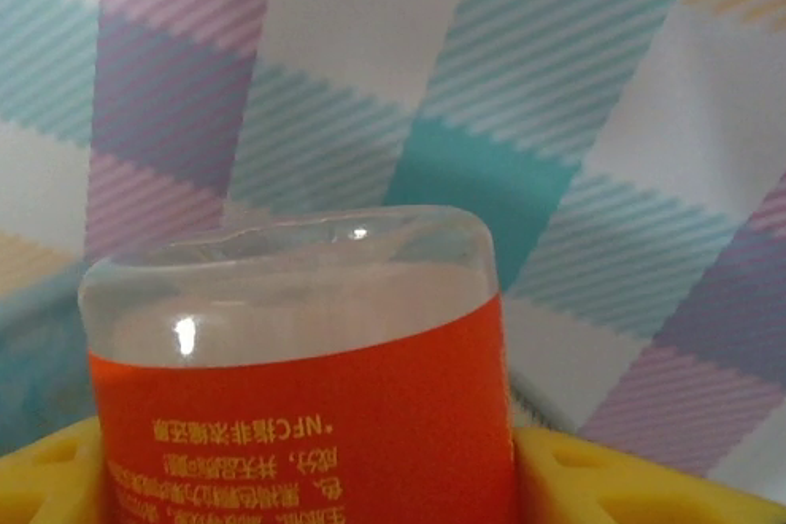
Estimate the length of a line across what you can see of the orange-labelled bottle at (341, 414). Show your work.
Actual size ~ 5.1 cm
Edge pixels: (102, 434), (507, 401)
Apparent size = sqrt((507 - 102)**2 + (434 - 401)**2) = 406 px
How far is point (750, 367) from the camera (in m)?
0.357
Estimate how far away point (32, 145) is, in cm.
38.2
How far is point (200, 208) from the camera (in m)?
0.380
